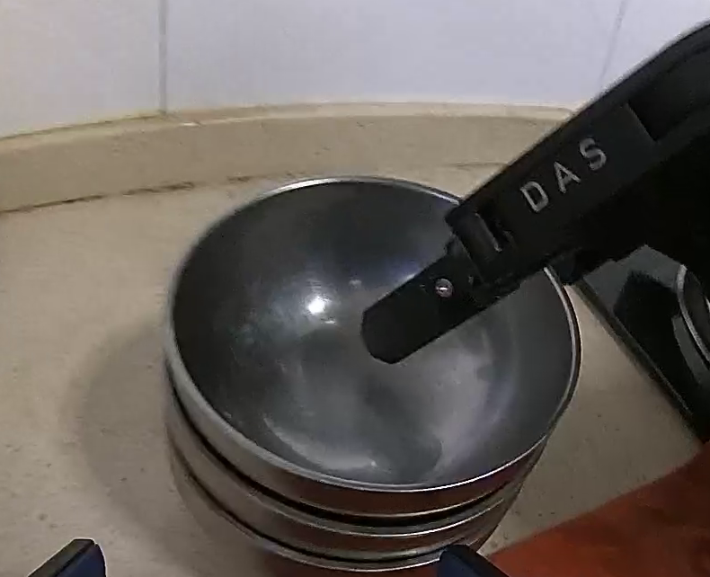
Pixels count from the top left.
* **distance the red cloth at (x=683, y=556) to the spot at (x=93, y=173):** 347 mm.
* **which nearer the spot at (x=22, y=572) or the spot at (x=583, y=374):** The spot at (x=22, y=572).
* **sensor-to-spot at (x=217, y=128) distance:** 372 mm.
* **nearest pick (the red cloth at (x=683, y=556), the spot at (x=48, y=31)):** The red cloth at (x=683, y=556).
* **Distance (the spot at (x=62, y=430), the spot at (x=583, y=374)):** 236 mm.
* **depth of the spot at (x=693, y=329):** 344 mm.
